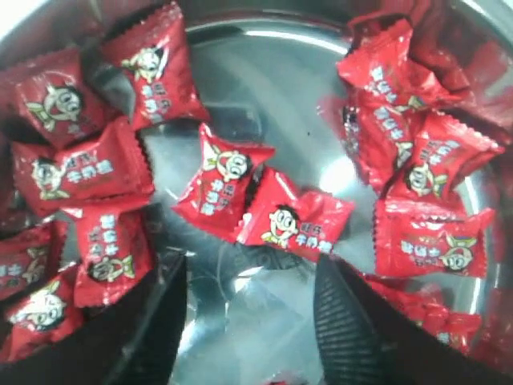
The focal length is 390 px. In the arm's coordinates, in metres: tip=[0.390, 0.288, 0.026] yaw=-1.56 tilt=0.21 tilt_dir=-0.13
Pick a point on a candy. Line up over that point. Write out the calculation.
Candy: pixel (212, 202)
Where the gripper would land: (250, 248)
Offset right in the image ~ -0.014 m
Offset up in the image ~ 0.018 m
Image right, in the arm's axes = (cos(yaw), sin(yaw)) = (cos(-1.56), sin(-1.56)) = (0.011, -1.000)
Image up, in the arm's axes = (-sin(yaw), cos(yaw)) = (1.000, 0.011)
Move = offset right * image right + offset up * image up = -0.014 * (0.011, -1.000) + 0.018 * (1.000, 0.011) = (0.018, 0.014) m
Target = tip + move = (0.390, 0.288) + (0.018, 0.014) = (0.408, 0.302) m
Length of the move = sqrt(0.018**2 + 0.014**2) = 0.023 m
Already lined up (within 0.02 m)? 0.023 >= 0.02, so no
